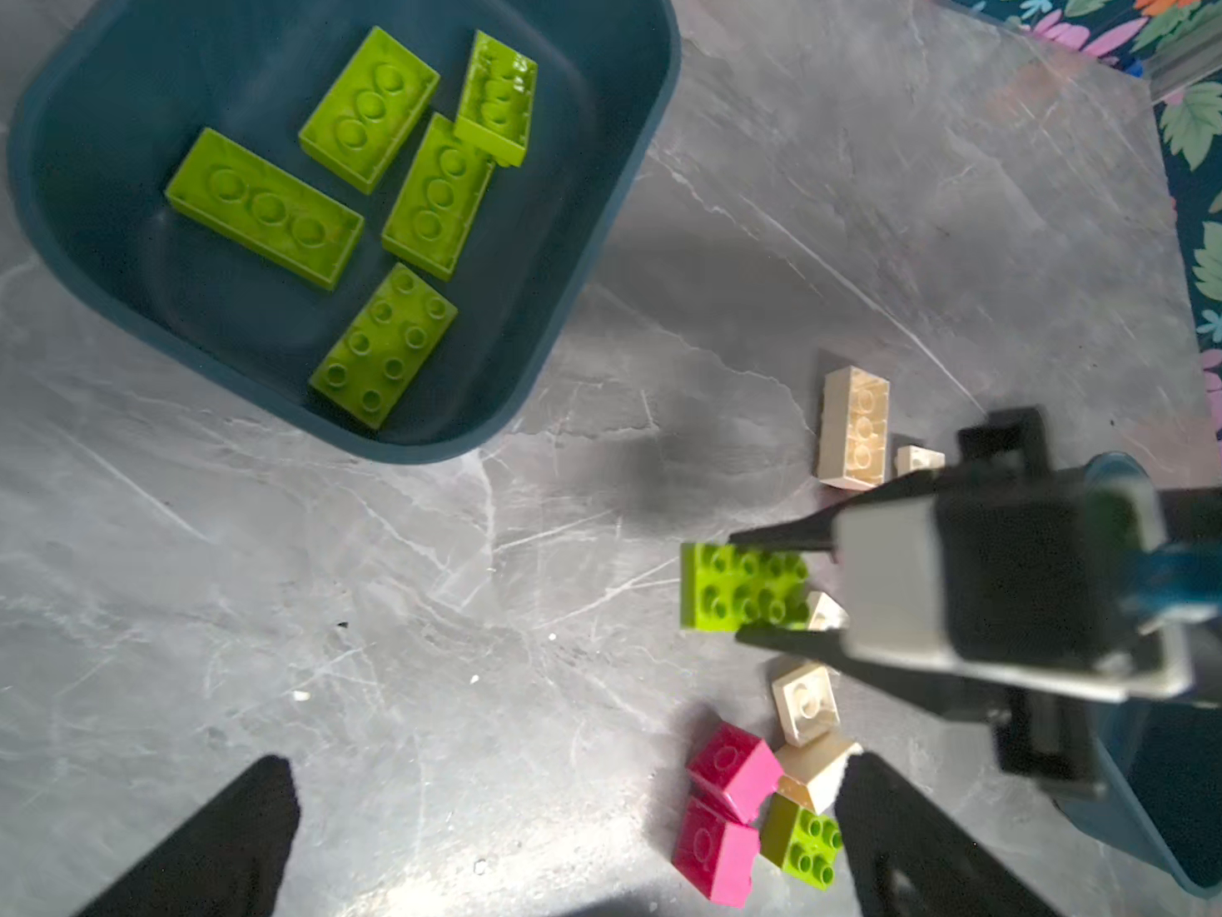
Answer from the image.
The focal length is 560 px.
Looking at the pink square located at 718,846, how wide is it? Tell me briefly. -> Somewhere near 0.035 m.
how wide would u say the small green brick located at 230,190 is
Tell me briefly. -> Close to 0.034 m.
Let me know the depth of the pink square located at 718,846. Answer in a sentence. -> Its depth is about 0.260 m.
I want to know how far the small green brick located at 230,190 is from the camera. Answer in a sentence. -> Its depth is about 0.223 m.
